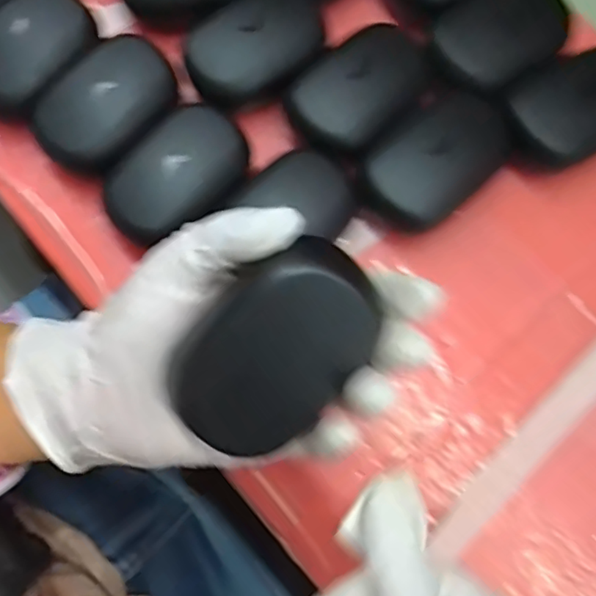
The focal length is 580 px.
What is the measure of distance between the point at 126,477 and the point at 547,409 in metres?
0.269

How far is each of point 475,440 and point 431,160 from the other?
147mm

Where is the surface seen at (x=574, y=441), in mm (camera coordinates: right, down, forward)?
(142, 74, 297)

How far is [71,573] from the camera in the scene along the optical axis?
0.890ft

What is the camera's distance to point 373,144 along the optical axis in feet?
1.025

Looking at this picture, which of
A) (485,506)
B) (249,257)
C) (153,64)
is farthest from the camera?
(153,64)

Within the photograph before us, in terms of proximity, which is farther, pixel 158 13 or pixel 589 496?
pixel 158 13

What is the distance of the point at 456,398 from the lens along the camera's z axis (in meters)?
0.305

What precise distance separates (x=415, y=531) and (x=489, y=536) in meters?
0.120

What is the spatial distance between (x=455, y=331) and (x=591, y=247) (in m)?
0.091

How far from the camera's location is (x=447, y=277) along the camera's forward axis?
0.316 metres

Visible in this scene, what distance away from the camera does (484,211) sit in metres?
0.318

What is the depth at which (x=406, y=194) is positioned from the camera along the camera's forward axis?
0.303 m

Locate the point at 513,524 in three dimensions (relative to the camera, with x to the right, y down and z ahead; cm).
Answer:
(10.7, 11.3, 28.8)

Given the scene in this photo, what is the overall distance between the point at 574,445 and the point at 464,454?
5.7 cm

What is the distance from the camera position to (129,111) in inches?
12.34

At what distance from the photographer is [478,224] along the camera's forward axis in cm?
31.8

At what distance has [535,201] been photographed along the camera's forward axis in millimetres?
321

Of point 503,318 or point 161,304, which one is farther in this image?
point 503,318

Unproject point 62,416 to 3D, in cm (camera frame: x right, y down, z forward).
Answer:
(-9.2, 4.6, 22.6)

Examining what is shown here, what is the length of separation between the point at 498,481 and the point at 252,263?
0.180m

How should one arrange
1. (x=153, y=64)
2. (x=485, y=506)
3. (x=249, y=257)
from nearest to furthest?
(x=249, y=257) → (x=485, y=506) → (x=153, y=64)

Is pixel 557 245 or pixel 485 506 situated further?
pixel 557 245
